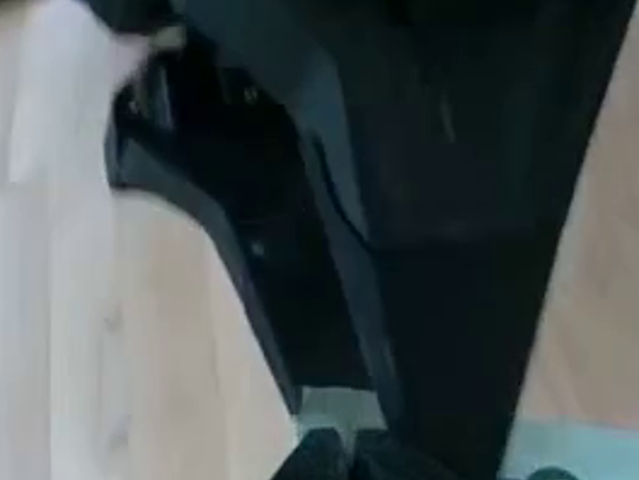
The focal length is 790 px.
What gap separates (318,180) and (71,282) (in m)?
0.261

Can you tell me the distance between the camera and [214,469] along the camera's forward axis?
0.255 metres

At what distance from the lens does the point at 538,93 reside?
4.10 inches

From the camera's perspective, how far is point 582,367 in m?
0.197

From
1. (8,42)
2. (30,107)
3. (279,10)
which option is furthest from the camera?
(8,42)

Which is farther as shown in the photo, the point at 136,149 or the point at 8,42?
the point at 8,42

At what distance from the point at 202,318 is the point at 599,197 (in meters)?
0.142

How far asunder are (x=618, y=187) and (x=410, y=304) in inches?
5.09

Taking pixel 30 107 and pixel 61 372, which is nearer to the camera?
pixel 61 372

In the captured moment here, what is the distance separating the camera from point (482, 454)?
10.4 cm

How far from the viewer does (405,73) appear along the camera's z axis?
3.94 inches

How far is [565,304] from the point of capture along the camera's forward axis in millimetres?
207

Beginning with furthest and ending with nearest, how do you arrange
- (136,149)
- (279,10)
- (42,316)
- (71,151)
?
(71,151), (42,316), (136,149), (279,10)

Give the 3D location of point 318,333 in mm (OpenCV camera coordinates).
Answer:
(0, 17, 143)

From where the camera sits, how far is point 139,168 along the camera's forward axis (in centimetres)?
16.4

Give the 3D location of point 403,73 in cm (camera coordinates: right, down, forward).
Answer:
(1.0, -2.0, 10.0)

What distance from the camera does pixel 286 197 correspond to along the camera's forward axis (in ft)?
0.499

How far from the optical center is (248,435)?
0.252m

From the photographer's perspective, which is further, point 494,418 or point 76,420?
point 76,420

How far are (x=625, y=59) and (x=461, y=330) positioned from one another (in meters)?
0.148

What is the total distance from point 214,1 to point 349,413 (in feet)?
0.242

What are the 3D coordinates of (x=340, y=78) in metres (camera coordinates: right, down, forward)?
(0.002, -0.019, 0.095)
